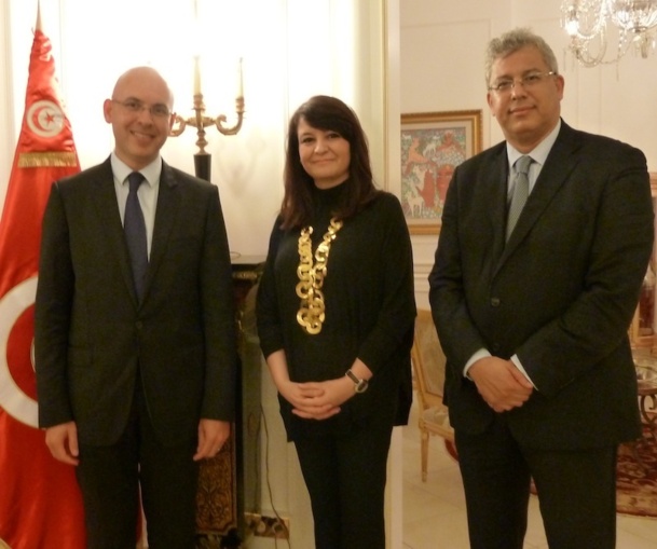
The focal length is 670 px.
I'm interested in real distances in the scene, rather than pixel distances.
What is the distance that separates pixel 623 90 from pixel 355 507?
460 centimetres

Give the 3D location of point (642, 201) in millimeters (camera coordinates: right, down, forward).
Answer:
(664, -155, 1411)

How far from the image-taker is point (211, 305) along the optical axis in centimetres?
174

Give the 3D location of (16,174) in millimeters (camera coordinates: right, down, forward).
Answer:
(-940, -302, 2010)

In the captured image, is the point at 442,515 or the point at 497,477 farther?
the point at 442,515

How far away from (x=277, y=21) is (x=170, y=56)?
15.8 inches

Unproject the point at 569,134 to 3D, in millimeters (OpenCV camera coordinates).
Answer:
(547, -319, 1516)

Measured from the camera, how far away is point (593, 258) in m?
1.43

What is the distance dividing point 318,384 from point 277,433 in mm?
766

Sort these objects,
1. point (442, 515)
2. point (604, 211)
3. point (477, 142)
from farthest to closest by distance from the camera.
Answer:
point (477, 142) > point (442, 515) > point (604, 211)

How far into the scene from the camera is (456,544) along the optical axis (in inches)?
110

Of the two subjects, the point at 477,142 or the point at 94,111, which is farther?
the point at 477,142

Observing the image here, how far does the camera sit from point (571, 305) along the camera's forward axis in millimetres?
1443

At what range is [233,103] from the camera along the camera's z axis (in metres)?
2.34

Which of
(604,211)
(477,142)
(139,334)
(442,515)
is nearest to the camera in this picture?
(604,211)

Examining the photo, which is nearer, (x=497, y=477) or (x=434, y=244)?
(x=497, y=477)

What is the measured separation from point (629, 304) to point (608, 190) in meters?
0.25

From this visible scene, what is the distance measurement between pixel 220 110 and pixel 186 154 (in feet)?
0.67

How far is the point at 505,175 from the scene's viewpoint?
5.17 ft

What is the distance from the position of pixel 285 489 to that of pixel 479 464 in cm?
100

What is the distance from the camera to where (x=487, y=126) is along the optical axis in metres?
5.03

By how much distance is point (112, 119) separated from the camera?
5.78 feet

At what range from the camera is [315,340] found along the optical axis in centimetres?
169
